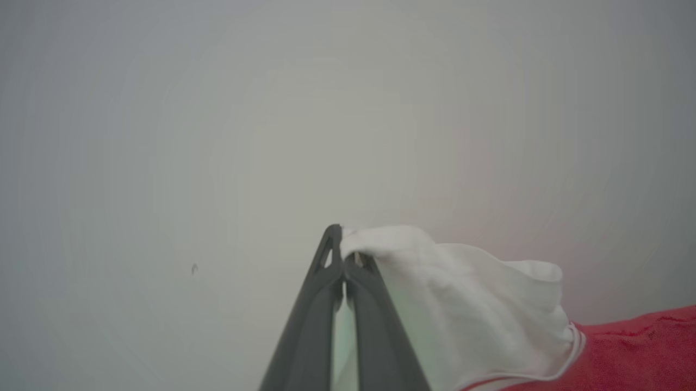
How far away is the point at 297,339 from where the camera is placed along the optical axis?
0.190 ft

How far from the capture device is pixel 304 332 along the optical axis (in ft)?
0.194

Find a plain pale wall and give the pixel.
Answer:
[218,109]
